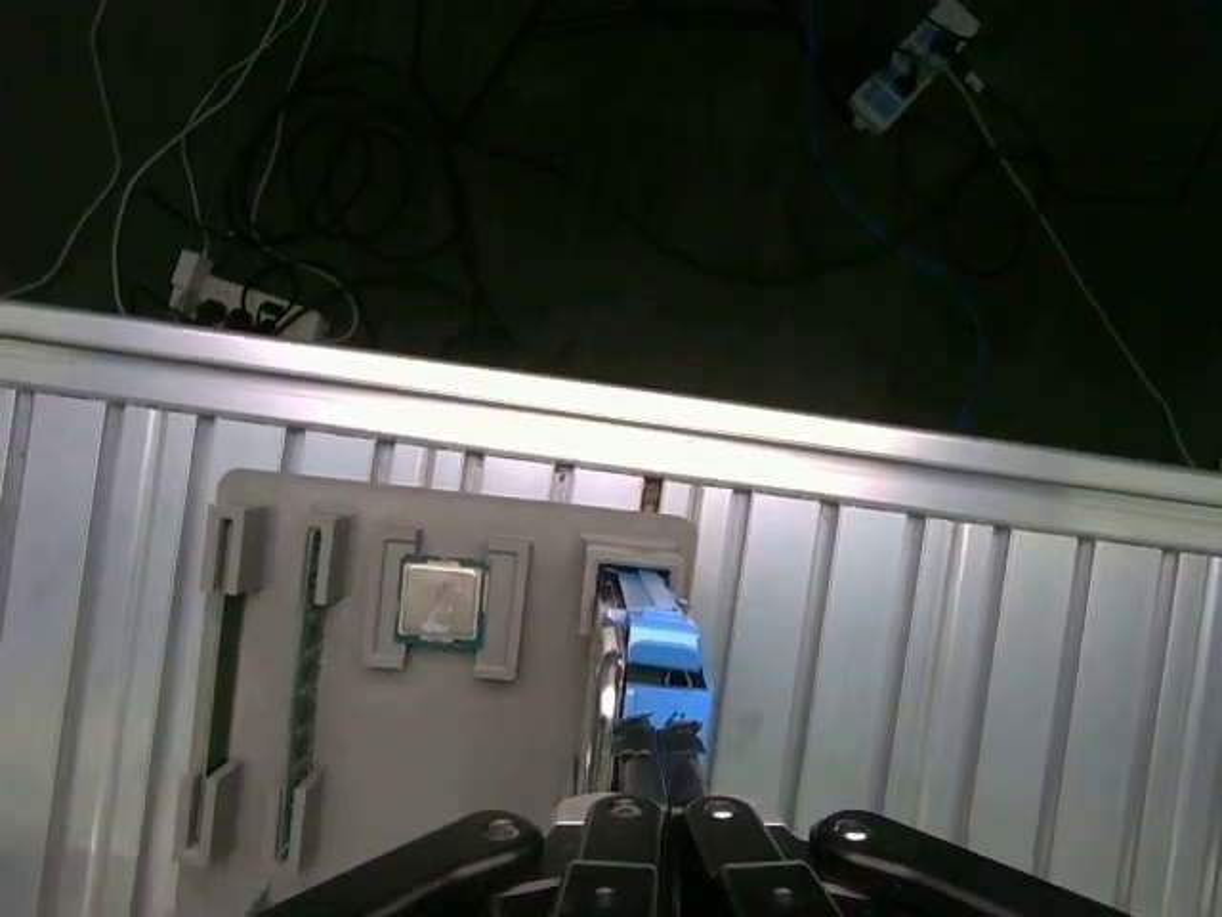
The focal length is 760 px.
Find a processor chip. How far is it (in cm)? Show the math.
Pixel: (440, 591)
Endpoints: (438, 643), (444, 559)
Size in pixels = sqrt((444 - 438)**2 + (643 - 559)**2) = 84 px
True size ~ 3.5 cm
Depth = focal length * true size / size in pixels = 760 * 3.5 / 84 = 31.7 cm
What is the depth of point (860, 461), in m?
0.338
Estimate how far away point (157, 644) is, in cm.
32.9
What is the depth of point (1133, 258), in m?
1.179
